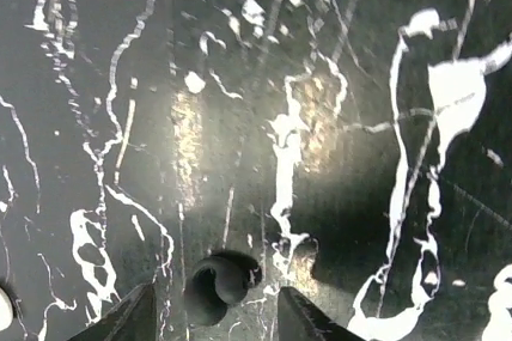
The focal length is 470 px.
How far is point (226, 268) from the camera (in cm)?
16.7
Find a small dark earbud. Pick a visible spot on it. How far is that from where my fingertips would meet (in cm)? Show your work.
Where the fingertips would meet: pixel (213, 297), depth ≈ 14.9 cm
Small dark earbud: pixel (220, 285), depth ≈ 16.7 cm
Forward = object depth − fingertip depth = 16.7 − 14.9 = 1.8 cm
Right of the fingertips ≈ 0.2 cm
Down from the fingertips ≈ -0.2 cm
Total distance = √(forward² + right² + down²) = √(1.8² + 0.2² + (-0.2)²) = 1.8 cm
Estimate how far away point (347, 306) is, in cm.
15.5
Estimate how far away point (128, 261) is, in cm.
20.3
